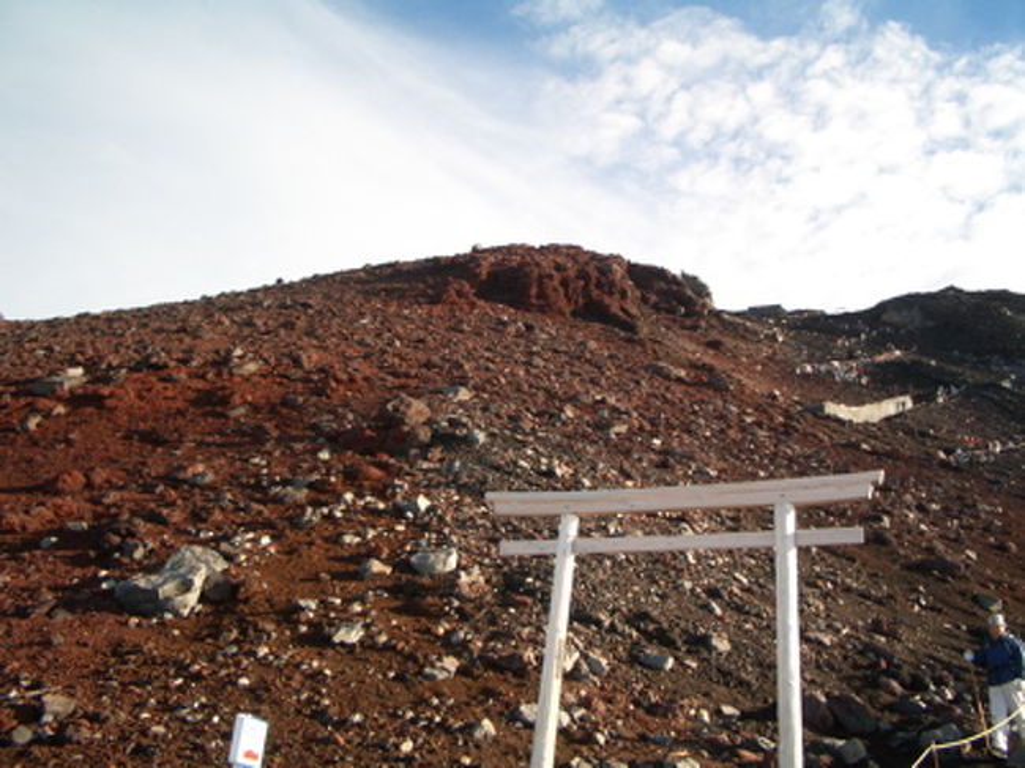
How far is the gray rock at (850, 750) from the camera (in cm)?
615.2
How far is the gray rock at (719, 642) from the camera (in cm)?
752.7
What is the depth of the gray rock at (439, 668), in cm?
628.5
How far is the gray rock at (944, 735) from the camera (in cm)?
652.3
